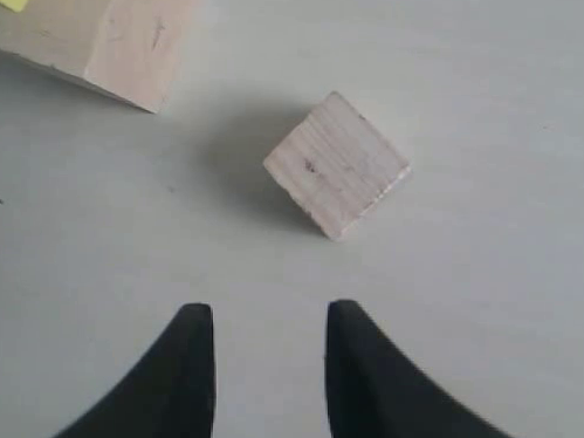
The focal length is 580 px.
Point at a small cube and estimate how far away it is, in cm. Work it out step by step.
Pixel: (338, 165)
Edge pixels: (295, 127), (374, 205)
Apparent size = sqrt((374 - 295)^2 + (205 - 127)^2) = 111 px
Actual size: about 5.1 cm
Distance = focal length * actual size / apparent size = 580 * 5.1 / 111 = 26.6 cm
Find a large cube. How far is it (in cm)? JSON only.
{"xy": [83, 15], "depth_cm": 26.2}
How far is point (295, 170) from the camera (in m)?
0.267
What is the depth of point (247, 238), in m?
0.322
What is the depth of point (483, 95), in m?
0.297
